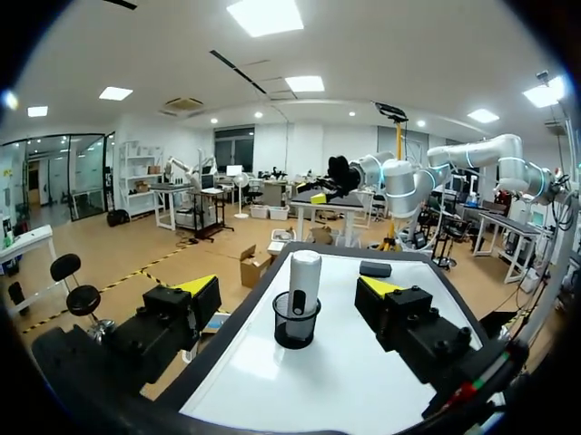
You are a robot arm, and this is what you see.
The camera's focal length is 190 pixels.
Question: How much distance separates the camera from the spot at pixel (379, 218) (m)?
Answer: 4.240 m

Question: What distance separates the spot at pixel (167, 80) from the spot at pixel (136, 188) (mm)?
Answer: 2839 mm

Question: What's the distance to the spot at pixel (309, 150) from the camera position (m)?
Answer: 5.143 m

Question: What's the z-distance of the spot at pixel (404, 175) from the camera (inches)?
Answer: 19.0 in

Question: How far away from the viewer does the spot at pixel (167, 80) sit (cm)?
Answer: 212.4 cm

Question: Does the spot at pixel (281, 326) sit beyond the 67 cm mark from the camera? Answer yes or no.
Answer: no

